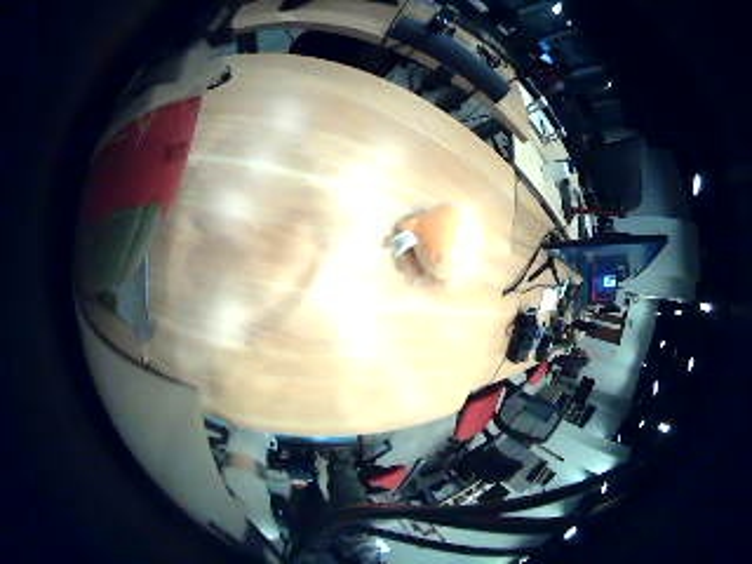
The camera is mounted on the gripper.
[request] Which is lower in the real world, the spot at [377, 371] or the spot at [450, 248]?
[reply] the spot at [377, 371]
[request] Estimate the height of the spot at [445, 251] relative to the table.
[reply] 8.9 centimeters
